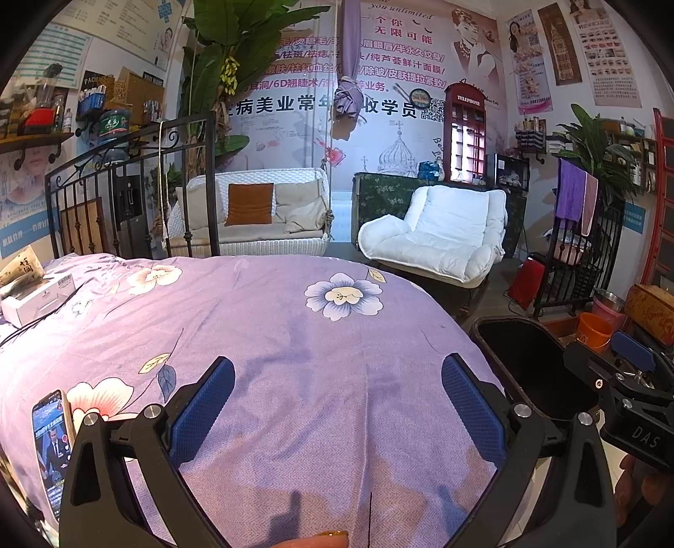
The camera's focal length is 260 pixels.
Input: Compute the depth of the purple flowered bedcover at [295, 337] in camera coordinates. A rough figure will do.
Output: 359 millimetres
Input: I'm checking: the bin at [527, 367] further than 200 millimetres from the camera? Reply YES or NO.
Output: YES
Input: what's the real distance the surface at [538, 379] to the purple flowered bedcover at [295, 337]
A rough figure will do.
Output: 522 millimetres
